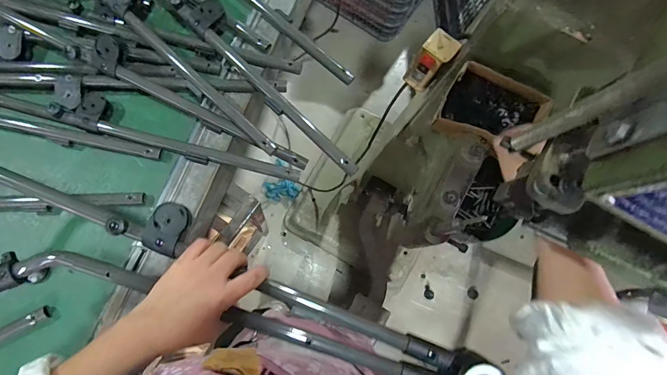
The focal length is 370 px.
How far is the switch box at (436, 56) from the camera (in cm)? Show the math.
Endpoints: (451, 35), (407, 84)
Real size: about 11.4 cm
Size in pixels = sqrt((451 - 407)^2 + (84 - 35)^2) = 66 px
Depth = focal length * real size / size in pixels = 370 * 11.4 / 66 = 63.9 cm
